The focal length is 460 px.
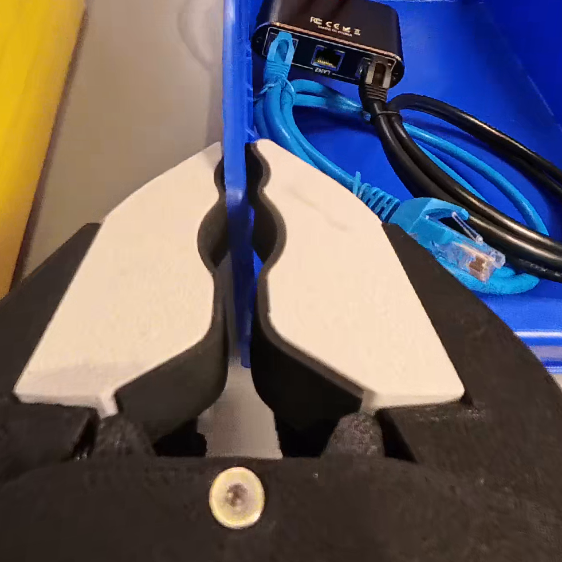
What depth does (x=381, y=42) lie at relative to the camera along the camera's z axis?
0.21 metres

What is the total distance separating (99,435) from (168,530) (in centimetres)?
1.6

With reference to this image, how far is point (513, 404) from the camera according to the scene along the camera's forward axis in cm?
7.1

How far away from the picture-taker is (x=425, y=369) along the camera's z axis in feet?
0.24

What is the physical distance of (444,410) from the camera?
70 millimetres

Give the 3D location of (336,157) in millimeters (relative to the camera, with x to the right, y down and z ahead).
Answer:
(29, -67, 237)

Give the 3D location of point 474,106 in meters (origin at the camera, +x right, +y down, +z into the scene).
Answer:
(0.116, -0.107, 0.269)

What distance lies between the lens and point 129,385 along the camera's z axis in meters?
0.07

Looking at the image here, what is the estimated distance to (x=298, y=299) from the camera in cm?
8.1

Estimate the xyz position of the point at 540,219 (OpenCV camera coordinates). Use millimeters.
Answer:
(116, -31, 215)

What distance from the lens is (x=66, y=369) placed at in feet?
0.23

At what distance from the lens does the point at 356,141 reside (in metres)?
0.24

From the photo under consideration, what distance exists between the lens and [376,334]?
77mm
